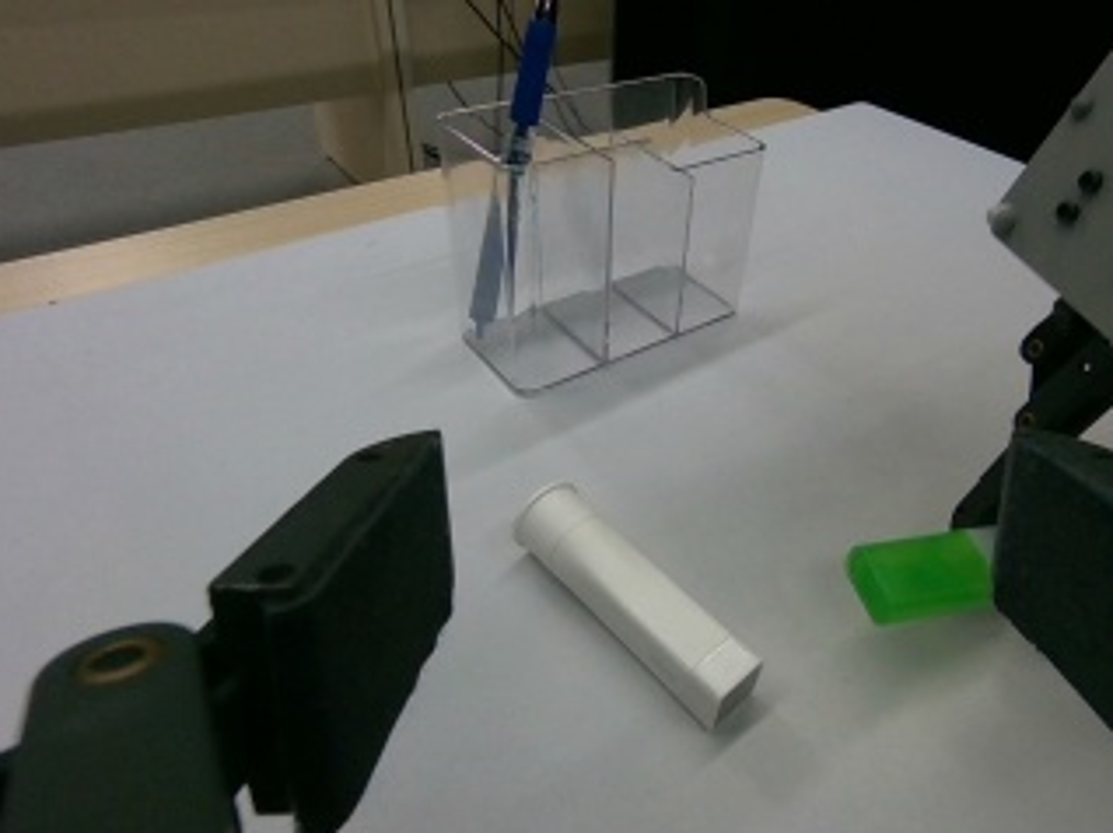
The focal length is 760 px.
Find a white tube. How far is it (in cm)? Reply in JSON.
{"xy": [635, 607], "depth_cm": 22.2}
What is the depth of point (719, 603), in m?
0.25
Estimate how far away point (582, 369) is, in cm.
33.5
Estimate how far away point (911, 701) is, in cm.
22.7
